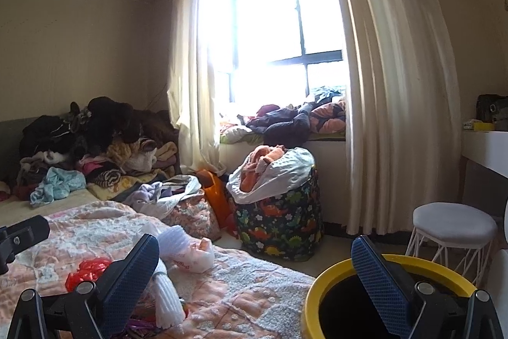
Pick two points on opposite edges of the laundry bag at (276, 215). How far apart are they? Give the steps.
Actual size ≈ 50.8 cm
Endpoints: (235, 220), (321, 211)
Size in pixels = √((321 - 235)² + (220 - 211)²) = 86 px
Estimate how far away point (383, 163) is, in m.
1.157
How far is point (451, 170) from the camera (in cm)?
96.4
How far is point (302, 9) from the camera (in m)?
2.044
